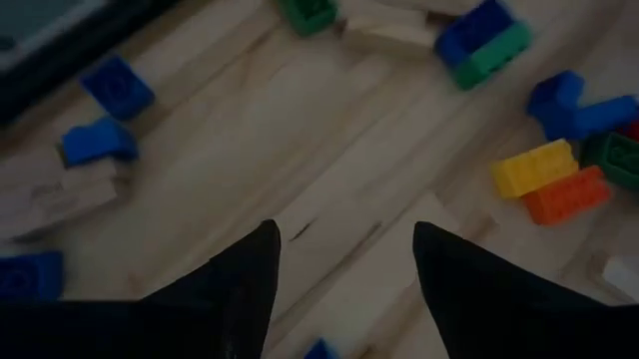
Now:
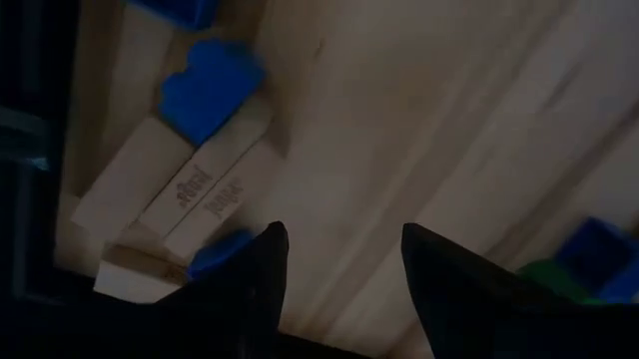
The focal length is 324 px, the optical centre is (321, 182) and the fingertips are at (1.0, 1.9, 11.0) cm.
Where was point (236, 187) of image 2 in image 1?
[73, 203]
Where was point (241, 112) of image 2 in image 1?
[106, 159]
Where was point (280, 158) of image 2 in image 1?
[115, 193]
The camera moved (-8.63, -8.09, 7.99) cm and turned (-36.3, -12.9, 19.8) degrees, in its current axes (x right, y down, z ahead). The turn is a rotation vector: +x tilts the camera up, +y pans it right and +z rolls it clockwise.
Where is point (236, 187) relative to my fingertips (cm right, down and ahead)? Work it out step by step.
Match in image 1: (73, 203)
Lens distortion: small
Without the rotation = (73, 203) rotated by (36.3, 12.9, -19.8) degrees = (143, 67)
Parallax in y = 67 - 187 = -120 px
Pixels from centre = 67 - 182 = -115 px
Depth = (focal length * move down - pixels from centre * move ahead) / parallax = (324 * (-8.09) - (-115) * 7.99) / (-120) = (-2621.16 - (-918.85)) / (-120) = -1702.31 / (-120) = 14.2 cm
Right of the camera = (x - centre x) * depth / focal length = (236 - 321) * 14.2 / 324 = -3.7 cm
Down from the camera = (y - centre y) * depth / focal length = (187 - 182) * 14.2 / 324 = 0.2 cm
From the fingertips = (right, down, depth) - fingertips = (-3.7, 0.2, 14.2) - (1.0, 1.9, 11.0) = (-4.7, -1.7, 3.2) cm
Is that point where the fingertips would close? no
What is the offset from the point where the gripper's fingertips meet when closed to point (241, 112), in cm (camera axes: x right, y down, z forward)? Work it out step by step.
Match in image 1: (106, 159)
Lens distortion: small
Without the rotation = (106, 159) rotated by (36.3, 12.9, -19.8) degrees = (138, 11)
Parallax in x = 138 - 241 = -103 px
Pixels from centre = 138 - 321 = -183 px
Depth = (focal length * move right - pixels from centre * move ahead) / parallax = (324 * (-8.63) - (-183) * 7.99) / (-103) = (-2796.12 - (-1462.17)) / (-103) = -1333.95 / (-103) = 13.0 cm
Right of the camera = (x - centre x) * depth / focal length = (241 - 321) * 13.0 / 324 = -3.2 cm
Down from the camera = (y - centre y) * depth / focal length = (112 - 182) * 13.0 / 324 = -2.8 cm
From the fingertips = (right, down, depth) - fingertips = (-3.2, -2.8, 13.0) - (1.0, 1.9, 11.0) = (-4.2, -4.7, 2.0) cm
Is that point where the fingertips would close? no
